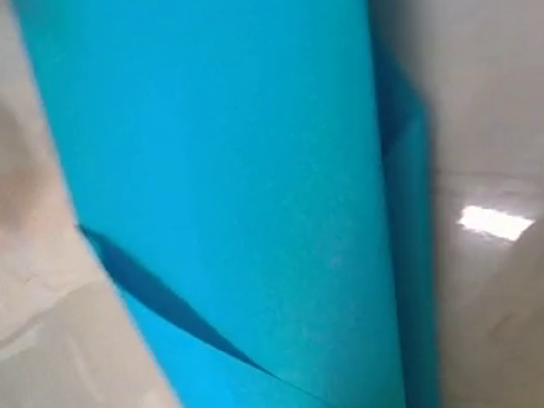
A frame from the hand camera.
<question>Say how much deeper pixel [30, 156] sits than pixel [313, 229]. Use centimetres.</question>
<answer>Around 7.0cm.</answer>
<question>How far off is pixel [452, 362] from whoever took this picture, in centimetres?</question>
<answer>Around 7.8cm.</answer>
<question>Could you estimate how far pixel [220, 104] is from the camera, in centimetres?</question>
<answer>Around 9.5cm.</answer>
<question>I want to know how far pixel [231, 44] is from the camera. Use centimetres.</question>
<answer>Around 8.8cm.</answer>
